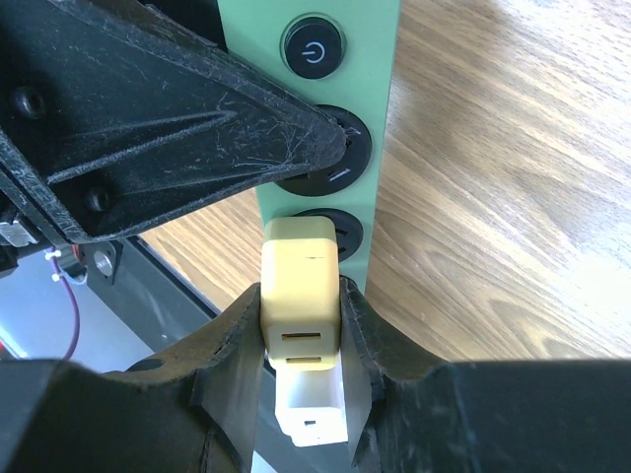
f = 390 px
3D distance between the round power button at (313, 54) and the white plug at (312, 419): 13.1 cm
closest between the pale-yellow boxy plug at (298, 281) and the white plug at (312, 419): The pale-yellow boxy plug
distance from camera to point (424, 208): 22.3 cm
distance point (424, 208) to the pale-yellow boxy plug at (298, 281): 12.0 cm
